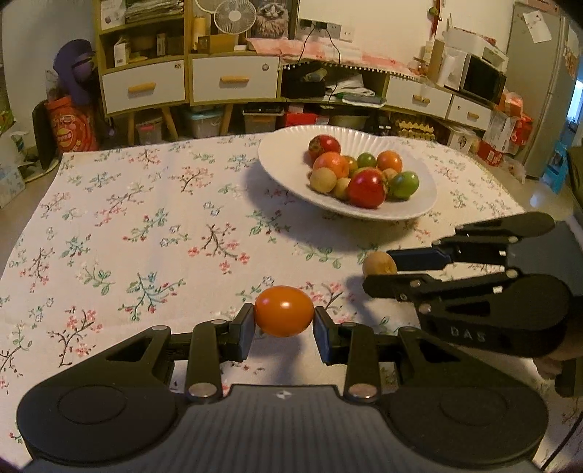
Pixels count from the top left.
[request] Camera distance of pixel 129,106 (centimeters)? Number only.
[reply] 89.5
[request] Could you estimate how far pixel 405,449 is from the camera (centimeters)? Number only.
[reply] 4.0
[request] depth from camera for pixel 302,267
I need it in centimeters. Number only.
[reply] 22.9
[request] distance from camera to pixel 204,246 (centimeters)? Number only.
[reply] 23.5
[request] Please tell me the depth of pixel 394,42 as seen from the camera. I need it in centimeters. Number only.
[reply] 112.6
[request] I'm wondering how far pixel 129,106 is from pixel 196,211. I need it in centimeters. Number only.
[reply] 101.2
[request] How far does pixel 376,316 lie from the point of view of this shot (centimeters)? Number only.
[reply] 19.8
